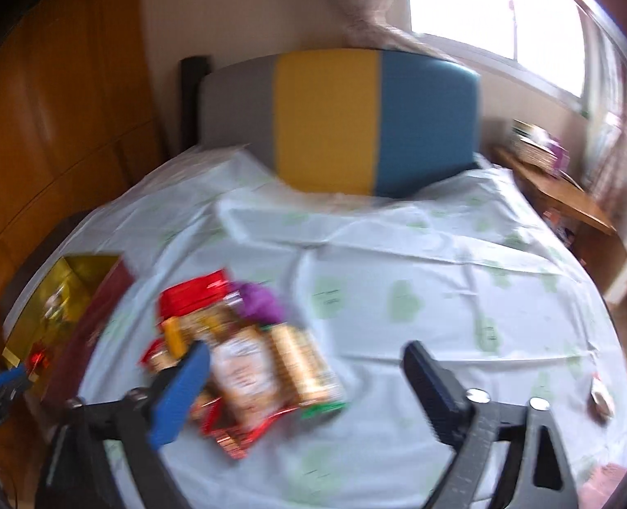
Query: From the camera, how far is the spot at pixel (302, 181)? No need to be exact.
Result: 0.94 meters.
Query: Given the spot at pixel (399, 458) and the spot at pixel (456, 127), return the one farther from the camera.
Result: The spot at pixel (456, 127).
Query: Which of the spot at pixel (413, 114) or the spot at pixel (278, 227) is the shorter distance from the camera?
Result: The spot at pixel (278, 227).
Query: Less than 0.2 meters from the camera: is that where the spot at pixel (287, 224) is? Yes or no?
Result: No.
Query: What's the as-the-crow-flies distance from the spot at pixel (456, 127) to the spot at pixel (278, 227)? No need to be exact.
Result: 0.74 meters.
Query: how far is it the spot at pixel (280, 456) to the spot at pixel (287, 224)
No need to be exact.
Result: 0.35 meters.
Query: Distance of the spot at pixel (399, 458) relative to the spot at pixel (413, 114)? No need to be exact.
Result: 0.90 meters.
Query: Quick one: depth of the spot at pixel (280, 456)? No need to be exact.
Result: 0.17 meters.
